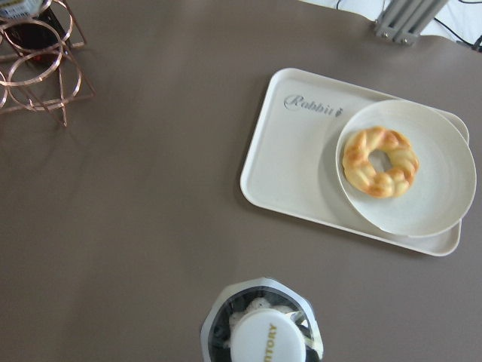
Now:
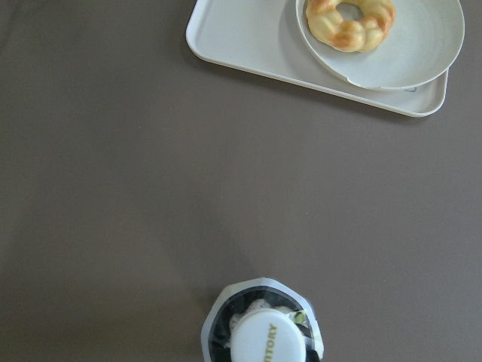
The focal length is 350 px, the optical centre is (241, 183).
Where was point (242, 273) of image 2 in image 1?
out of view
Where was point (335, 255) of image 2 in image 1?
out of view
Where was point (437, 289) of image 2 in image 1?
out of view
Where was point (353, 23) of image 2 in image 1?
[384, 176]
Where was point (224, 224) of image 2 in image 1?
out of view
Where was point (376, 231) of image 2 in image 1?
out of view
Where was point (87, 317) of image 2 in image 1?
out of view
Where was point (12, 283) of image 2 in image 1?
out of view
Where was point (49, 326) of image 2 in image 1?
out of view
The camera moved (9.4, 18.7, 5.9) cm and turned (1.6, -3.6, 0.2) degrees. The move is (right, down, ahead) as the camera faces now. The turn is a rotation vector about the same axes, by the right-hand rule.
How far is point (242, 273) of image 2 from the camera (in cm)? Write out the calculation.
In image 1: out of view, so can't triangulate
Estimated depth ≈ 34.9 cm
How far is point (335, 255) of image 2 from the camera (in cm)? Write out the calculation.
In image 1: out of view, so can't triangulate
Estimated depth ≈ 35.7 cm
